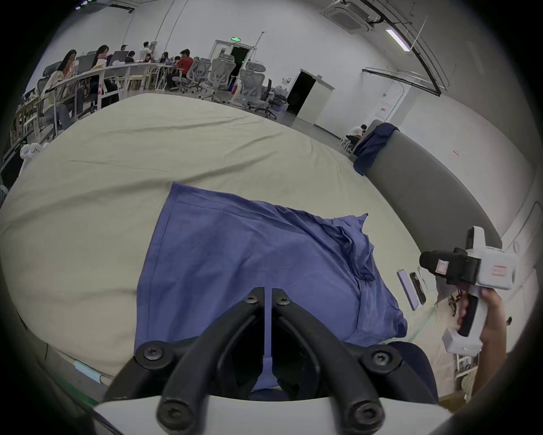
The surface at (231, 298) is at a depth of 20.8 cm.
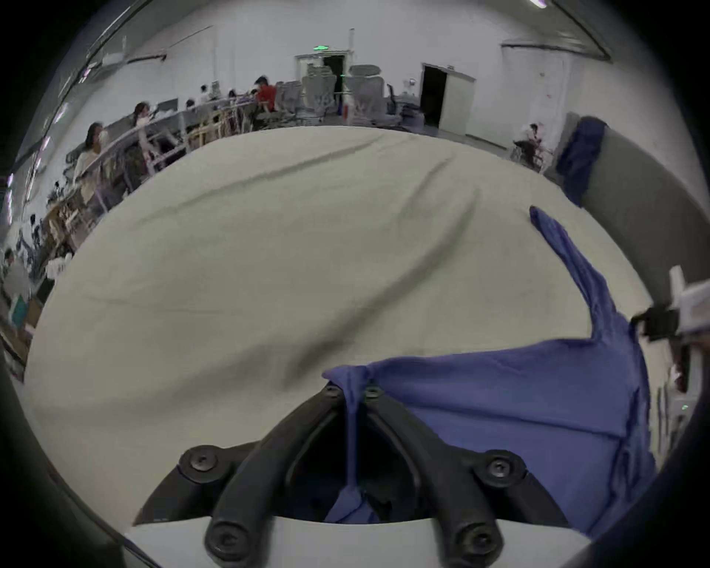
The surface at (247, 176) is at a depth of 35.3 cm.
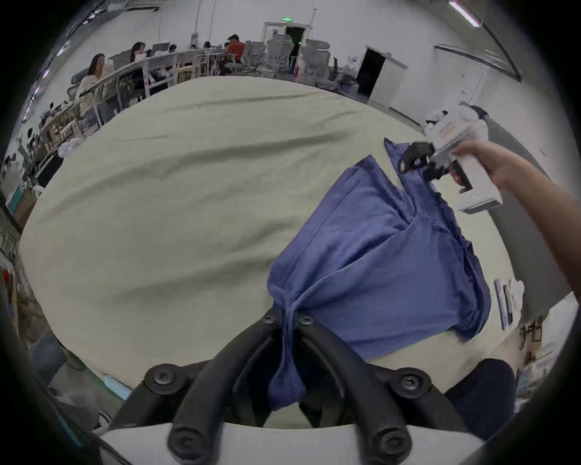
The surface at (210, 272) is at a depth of 15.7 cm.
